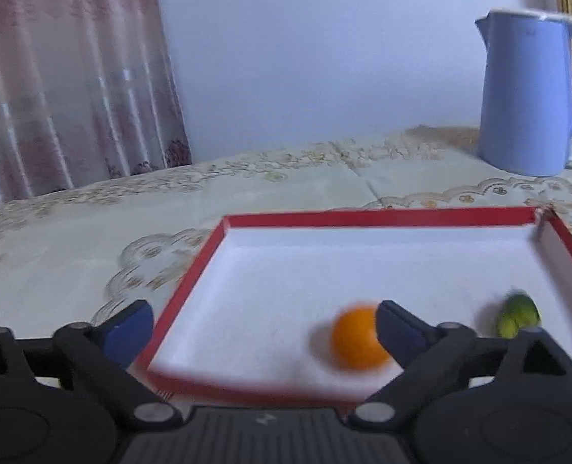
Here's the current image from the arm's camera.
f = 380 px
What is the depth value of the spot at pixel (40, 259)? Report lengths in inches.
around 14.9 in
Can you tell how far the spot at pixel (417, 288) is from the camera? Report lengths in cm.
around 28.5 cm
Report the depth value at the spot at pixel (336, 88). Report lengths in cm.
around 105.9 cm
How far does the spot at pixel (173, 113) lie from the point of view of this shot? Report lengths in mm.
around 1216 mm
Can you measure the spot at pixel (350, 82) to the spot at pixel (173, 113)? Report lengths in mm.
around 604 mm
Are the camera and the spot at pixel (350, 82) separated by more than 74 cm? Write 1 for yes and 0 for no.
1
